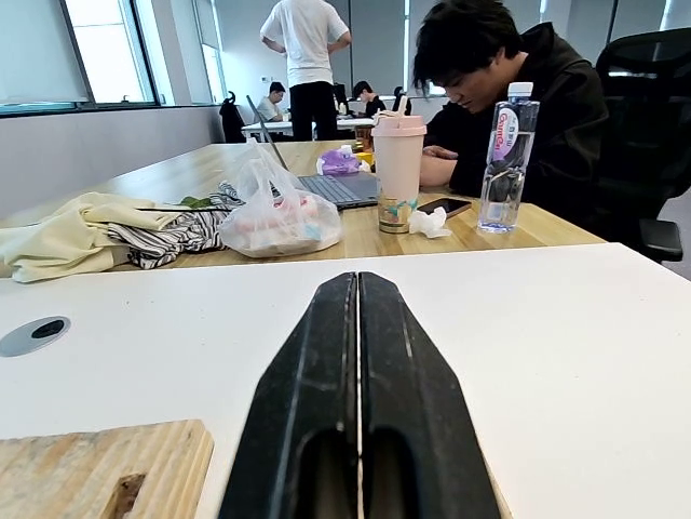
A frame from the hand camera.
Depth estimate for pixel (103, 488), please.
Answer: The distance from the camera to pixel (103, 488) is 15.9 centimeters.
How far does pixel (398, 223) lie from the point of view of this shot?
Answer: The distance between the camera and pixel (398, 223) comes out to 55.0 centimeters.
Which is further into the scene, pixel (357, 172) or pixel (644, 367)?
Answer: Between pixel (357, 172) and pixel (644, 367), the more distant from the lens is pixel (357, 172).
